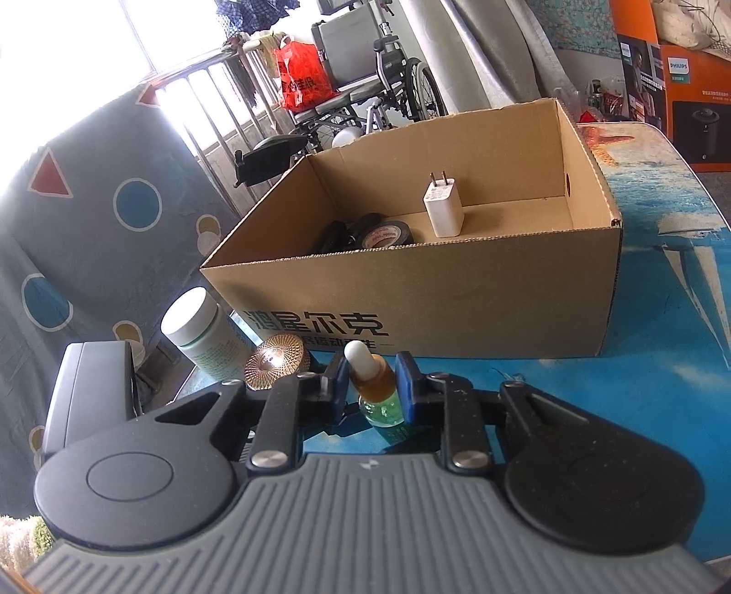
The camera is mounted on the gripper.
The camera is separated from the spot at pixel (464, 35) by 0.962 meters.
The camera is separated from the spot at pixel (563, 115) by 0.248 meters.
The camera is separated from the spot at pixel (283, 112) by 1.918 meters.
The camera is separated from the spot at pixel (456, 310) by 0.207 meters.
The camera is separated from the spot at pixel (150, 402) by 1.101 meters.
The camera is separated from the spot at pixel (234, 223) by 1.552 meters.
